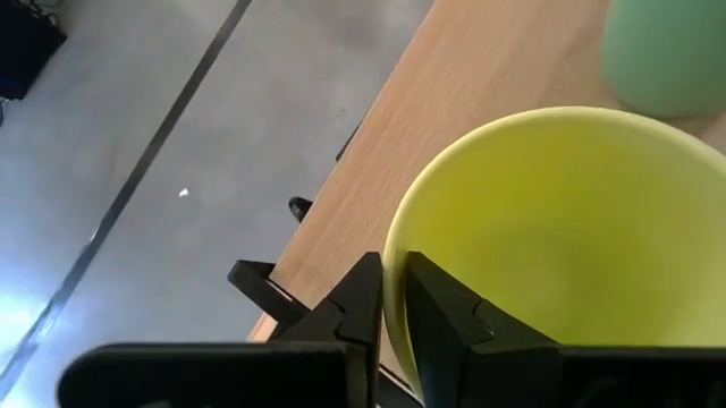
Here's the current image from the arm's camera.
relative position of the green cup at [641, 62] wrt fingertips in gripper coords
Give it in cm. A rough figure will do.
About 11 centimeters to the right, 6 centimeters up and 7 centimeters forward.
